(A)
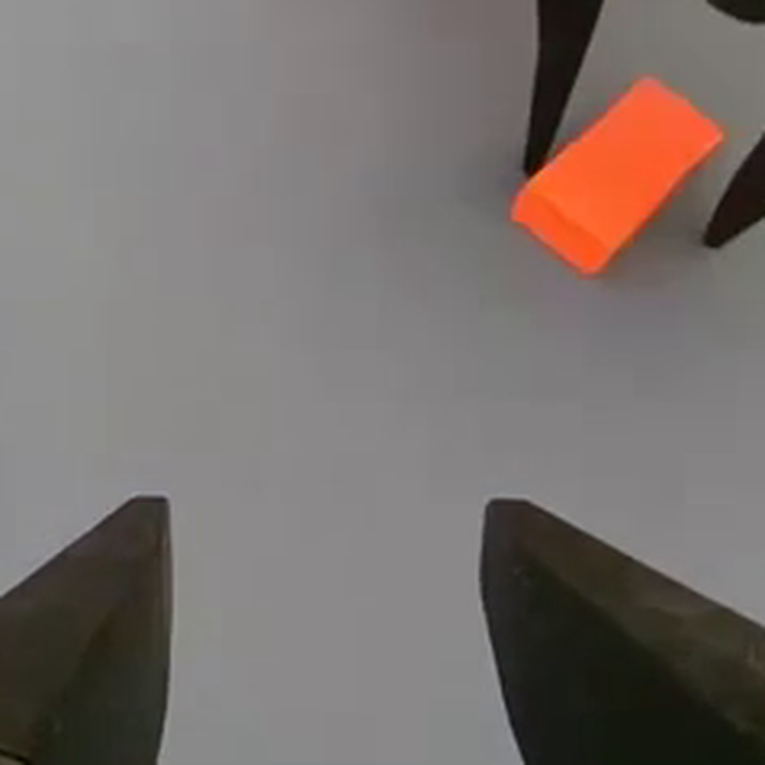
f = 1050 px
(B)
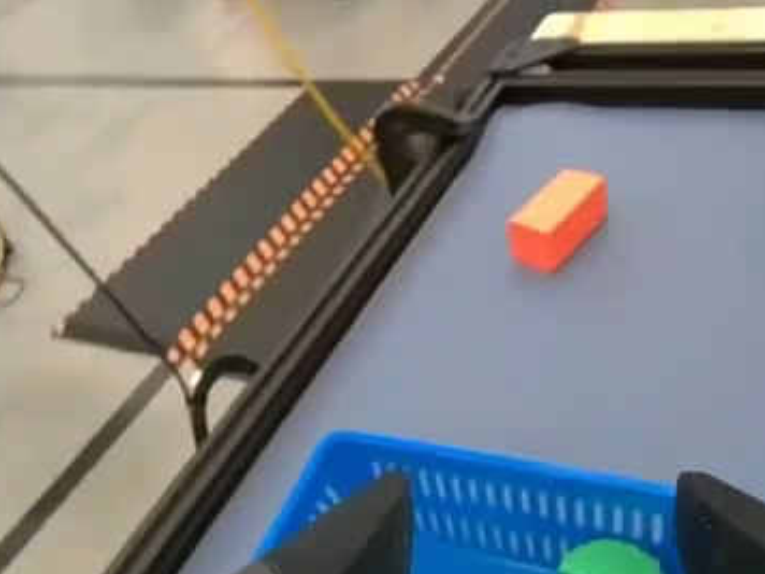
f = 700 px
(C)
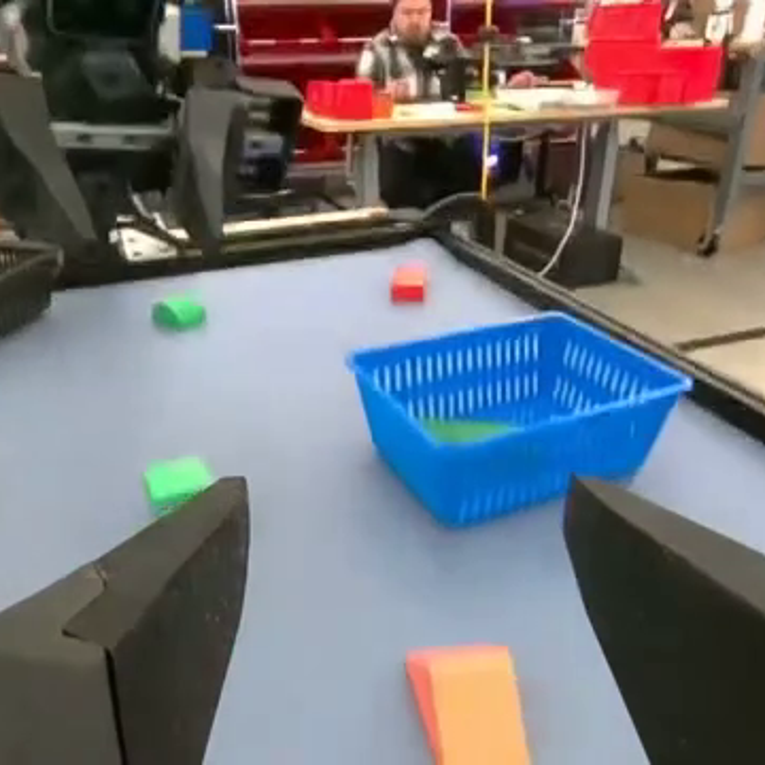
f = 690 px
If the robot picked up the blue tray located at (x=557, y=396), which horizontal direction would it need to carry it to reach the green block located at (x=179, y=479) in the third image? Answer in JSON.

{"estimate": "left"}

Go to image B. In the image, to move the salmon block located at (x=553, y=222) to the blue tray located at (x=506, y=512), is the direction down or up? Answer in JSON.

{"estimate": "down"}

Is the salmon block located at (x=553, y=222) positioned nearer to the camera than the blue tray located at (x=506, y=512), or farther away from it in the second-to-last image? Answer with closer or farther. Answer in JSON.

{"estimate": "farther"}

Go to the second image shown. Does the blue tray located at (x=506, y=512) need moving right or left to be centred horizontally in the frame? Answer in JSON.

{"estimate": "left"}

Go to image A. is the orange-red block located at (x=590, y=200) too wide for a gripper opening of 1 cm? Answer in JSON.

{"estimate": true}

